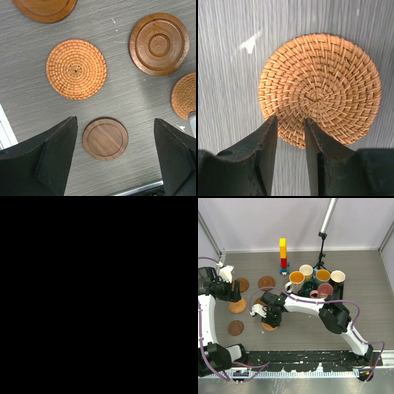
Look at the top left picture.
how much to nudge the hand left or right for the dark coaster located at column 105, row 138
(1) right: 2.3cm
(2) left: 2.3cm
(2)
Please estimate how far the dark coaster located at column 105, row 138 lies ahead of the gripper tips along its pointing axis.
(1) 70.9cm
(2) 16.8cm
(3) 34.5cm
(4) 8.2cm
(4)
